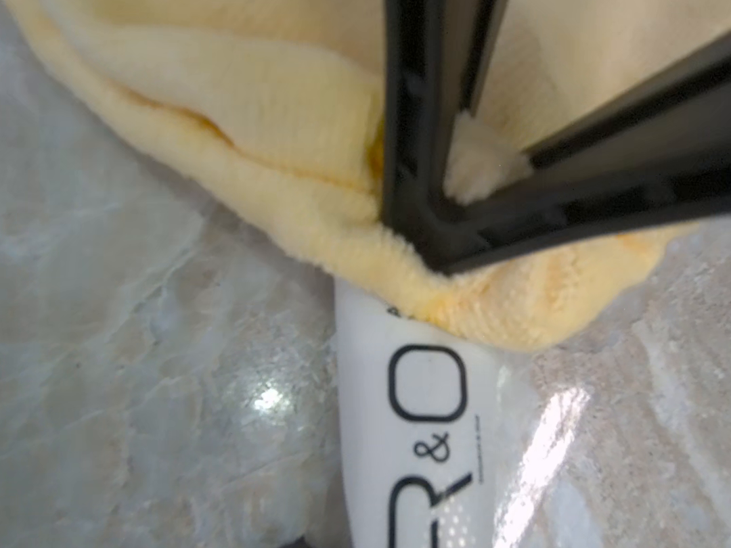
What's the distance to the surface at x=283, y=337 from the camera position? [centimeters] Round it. Roughly 11 centimeters
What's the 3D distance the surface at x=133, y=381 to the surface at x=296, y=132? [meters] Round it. Roughly 0.06 meters
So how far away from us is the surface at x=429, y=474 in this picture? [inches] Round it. Roughly 3 inches
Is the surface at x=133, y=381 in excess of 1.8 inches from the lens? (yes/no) Yes
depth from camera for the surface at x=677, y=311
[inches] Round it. Roughly 5 inches
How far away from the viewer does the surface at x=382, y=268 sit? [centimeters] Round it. Roughly 8 centimeters
